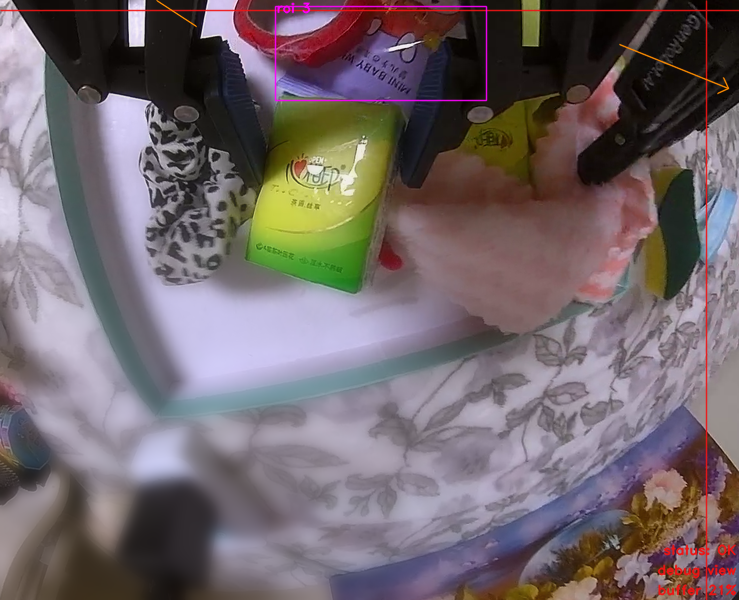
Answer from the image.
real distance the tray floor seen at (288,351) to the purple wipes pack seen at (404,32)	16.1 centimetres
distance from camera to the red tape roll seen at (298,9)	11.4 centimetres
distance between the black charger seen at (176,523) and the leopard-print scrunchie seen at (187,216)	16.0 centimetres
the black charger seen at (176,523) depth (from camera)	13.5 centimetres
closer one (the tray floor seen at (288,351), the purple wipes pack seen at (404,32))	the purple wipes pack
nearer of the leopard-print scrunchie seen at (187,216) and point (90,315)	the leopard-print scrunchie seen at (187,216)
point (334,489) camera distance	23.2 centimetres
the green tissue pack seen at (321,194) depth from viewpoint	10.5 centimetres
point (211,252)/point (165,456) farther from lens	point (165,456)
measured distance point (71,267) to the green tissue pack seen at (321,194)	15.2 centimetres
